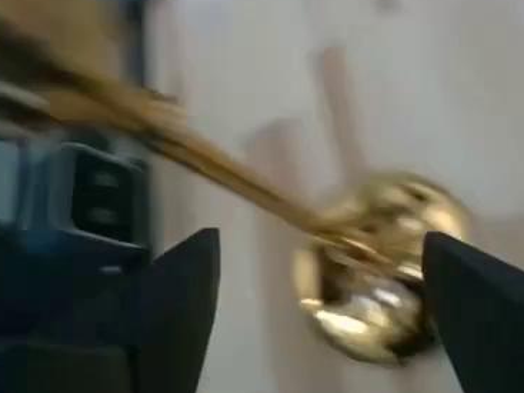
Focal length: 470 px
How far past the fingertips, in the pointing direction, is the gold holder located at (359, 259) in m? Roughly 0.046 meters
Please state the horizontal and vertical adjustment that aligns the gripper's axis with the gold holder located at (359, 259). Use m. Right by 0.017 meters / down by 0.031 meters
